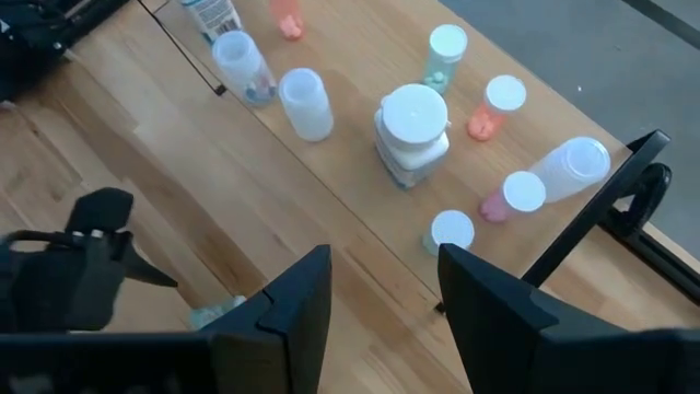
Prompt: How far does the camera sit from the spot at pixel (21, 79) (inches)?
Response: Estimated at 18.8 inches.

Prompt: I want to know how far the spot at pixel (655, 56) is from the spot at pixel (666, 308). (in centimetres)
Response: Roughly 143.2 centimetres.

